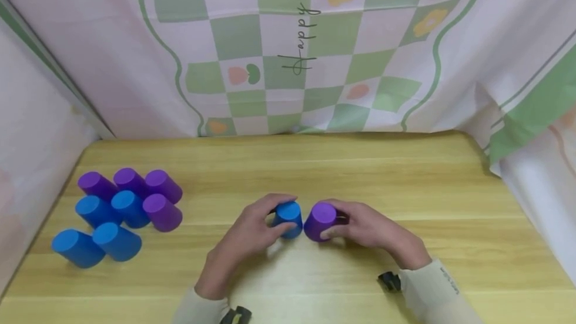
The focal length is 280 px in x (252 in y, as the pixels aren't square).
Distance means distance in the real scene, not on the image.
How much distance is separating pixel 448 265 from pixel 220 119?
0.58 meters

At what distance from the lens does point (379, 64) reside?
561 millimetres

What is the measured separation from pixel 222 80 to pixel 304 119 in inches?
9.66

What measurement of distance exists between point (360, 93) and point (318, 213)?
12.55 inches

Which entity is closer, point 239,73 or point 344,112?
point 239,73

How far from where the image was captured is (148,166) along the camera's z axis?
2.205ft

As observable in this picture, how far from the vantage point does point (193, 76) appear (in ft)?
1.80

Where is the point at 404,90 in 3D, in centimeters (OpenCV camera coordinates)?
(24.6, -16.8, 60.3)

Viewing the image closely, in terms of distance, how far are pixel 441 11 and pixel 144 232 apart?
0.72 meters

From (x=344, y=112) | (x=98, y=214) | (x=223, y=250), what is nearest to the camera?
(x=223, y=250)

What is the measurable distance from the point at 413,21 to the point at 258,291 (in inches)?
22.82

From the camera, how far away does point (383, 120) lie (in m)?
0.66

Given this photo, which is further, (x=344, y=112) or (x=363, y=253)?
(x=344, y=112)

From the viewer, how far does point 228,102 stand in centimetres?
61.6

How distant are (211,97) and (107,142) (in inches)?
14.30

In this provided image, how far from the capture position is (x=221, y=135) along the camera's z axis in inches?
29.69

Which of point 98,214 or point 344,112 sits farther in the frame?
point 344,112

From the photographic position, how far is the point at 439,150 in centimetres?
72.2

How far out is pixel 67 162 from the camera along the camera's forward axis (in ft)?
2.08

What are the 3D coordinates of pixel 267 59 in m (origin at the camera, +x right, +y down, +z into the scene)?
(-0.053, -0.301, 0.722)

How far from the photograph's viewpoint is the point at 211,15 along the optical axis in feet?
1.42

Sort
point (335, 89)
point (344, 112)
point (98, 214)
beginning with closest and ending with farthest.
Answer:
point (98, 214) < point (335, 89) < point (344, 112)

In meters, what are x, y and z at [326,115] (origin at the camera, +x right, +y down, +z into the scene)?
(0.094, -0.129, 0.695)
